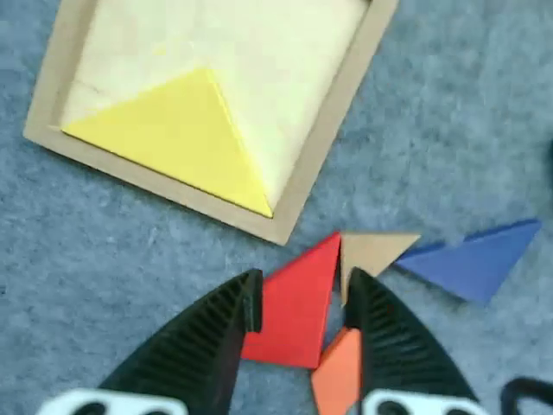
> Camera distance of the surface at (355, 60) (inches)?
roughly 6.1 in
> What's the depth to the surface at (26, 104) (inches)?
roughly 6.6 in
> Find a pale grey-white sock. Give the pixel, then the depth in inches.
not in this picture
